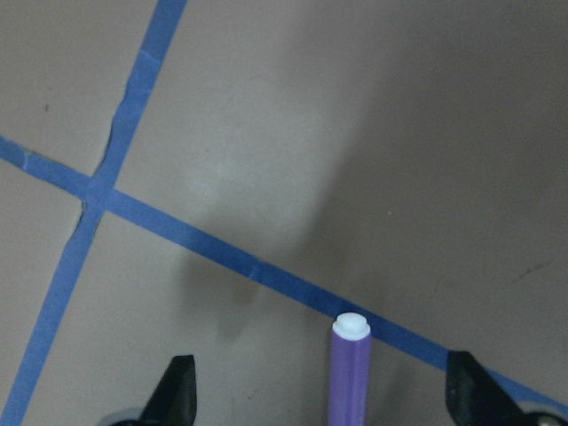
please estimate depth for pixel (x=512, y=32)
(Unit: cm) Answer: 14.9 cm from the camera.
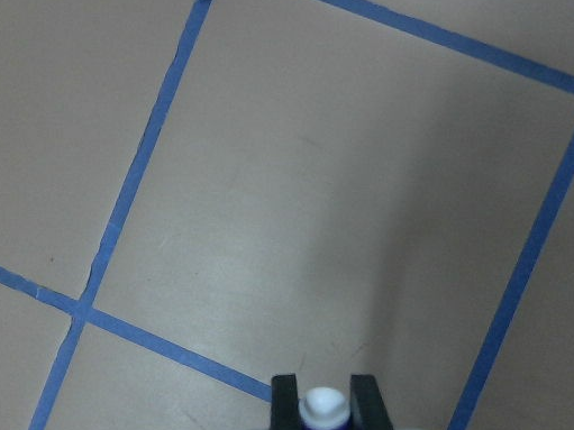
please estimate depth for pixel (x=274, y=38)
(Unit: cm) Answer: 32.2 cm from the camera.
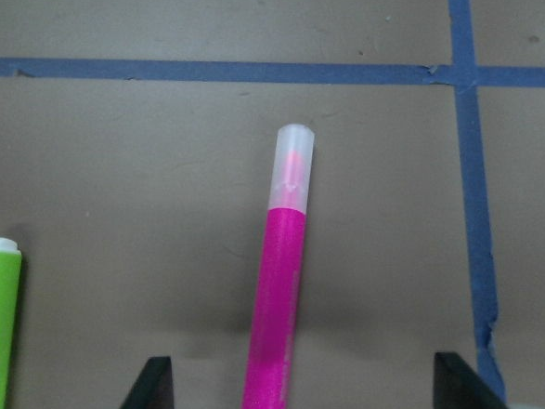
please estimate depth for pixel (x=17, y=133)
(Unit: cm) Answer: 19.1 cm from the camera.
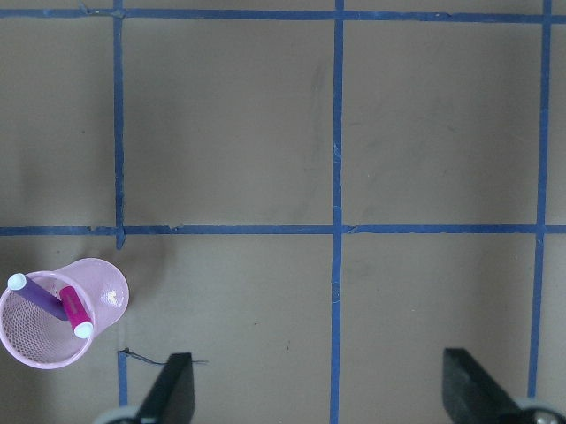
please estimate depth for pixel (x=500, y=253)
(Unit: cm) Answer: 47.9 cm from the camera.
